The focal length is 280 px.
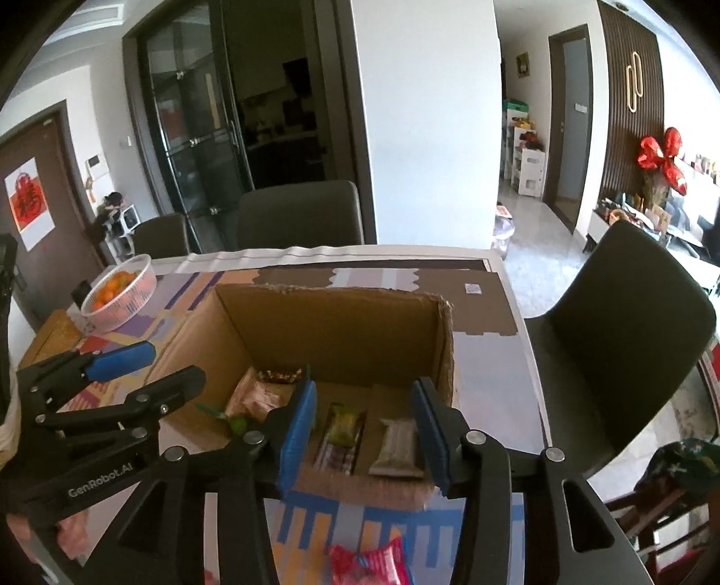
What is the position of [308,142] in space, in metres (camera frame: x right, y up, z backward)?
(-0.605, 1.780, -2.915)

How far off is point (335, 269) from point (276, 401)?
0.316m

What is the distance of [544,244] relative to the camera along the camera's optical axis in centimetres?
191.2

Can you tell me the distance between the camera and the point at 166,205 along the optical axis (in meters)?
1.589

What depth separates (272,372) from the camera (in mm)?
329

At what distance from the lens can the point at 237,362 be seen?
11.78 inches

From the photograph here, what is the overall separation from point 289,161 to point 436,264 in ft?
10.468

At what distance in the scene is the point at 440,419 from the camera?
8.0 centimetres

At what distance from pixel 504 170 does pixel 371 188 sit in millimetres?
3028

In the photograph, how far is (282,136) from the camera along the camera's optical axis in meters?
3.038

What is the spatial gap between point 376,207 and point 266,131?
8.917 feet

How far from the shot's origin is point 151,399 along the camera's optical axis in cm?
9.6

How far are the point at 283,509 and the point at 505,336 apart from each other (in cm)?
35.7

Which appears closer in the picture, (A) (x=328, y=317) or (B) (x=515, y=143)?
(A) (x=328, y=317)

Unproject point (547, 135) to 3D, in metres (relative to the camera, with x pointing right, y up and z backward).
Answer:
(2.094, 1.826, -2.242)

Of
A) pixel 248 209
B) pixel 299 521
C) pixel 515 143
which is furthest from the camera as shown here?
pixel 515 143

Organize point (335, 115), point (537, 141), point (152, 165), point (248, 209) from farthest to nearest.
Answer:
point (537, 141), point (152, 165), point (335, 115), point (248, 209)

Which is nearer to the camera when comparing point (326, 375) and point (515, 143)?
point (326, 375)

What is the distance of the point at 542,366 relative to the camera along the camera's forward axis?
21.35 inches

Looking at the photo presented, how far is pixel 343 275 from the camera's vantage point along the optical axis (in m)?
0.521

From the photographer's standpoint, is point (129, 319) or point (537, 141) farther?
point (537, 141)

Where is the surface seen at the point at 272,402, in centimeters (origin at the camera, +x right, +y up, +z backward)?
(-9.3, -11.5, -26.8)

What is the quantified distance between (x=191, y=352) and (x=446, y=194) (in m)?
1.229
